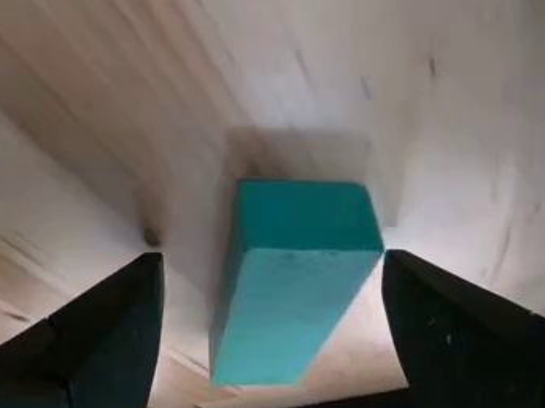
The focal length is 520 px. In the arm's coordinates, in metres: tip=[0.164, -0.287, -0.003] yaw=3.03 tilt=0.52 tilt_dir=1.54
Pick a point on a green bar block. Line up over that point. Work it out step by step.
Green bar block: pixel (293, 275)
Going straight down, the gripper lands at: (280, 271)
Gap right in the image ≈ 0.000 m
Gap up in the image ≈ 0.016 m
Image right, in the arm's axes = (cos(yaw), sin(yaw)) = (cos(3.03), sin(3.03)) = (-0.994, 0.111)
Image up, in the arm's axes = (-sin(yaw), cos(yaw)) = (-0.111, -0.994)
Move = gap right × image right + gap up × image up = 0.000 × (-0.994, 0.111) + 0.016 × (-0.111, -0.994) = (-0.002, -0.016) m
Goal = tip + move = (0.164, -0.287) + (-0.002, -0.016) = (0.162, -0.303) m
Distance to move = √((-0.002)² + (-0.016)²) = 0.016 m
Lined up already (within 0.02 m)? 0.016 < 0.02, so yes
